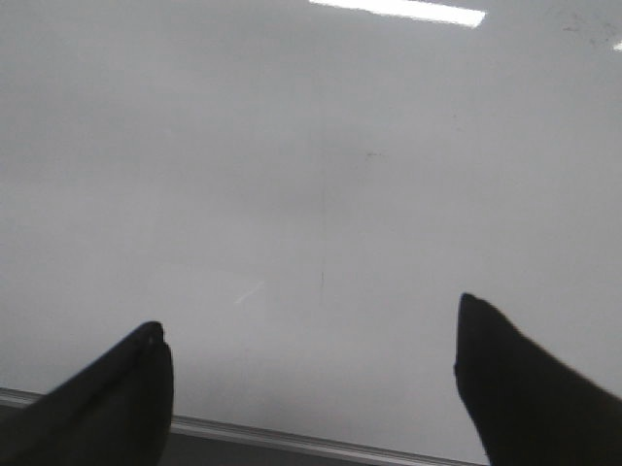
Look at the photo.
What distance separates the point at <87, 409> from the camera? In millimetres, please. Close to 77 millimetres.
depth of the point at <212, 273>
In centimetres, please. It's about 35.1 centimetres away.
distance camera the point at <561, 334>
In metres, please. Somewhere near 0.349 metres.
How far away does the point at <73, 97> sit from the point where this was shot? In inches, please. It's 12.2 inches away.
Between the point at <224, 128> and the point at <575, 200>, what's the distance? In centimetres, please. 23.1 centimetres
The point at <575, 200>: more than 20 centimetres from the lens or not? yes
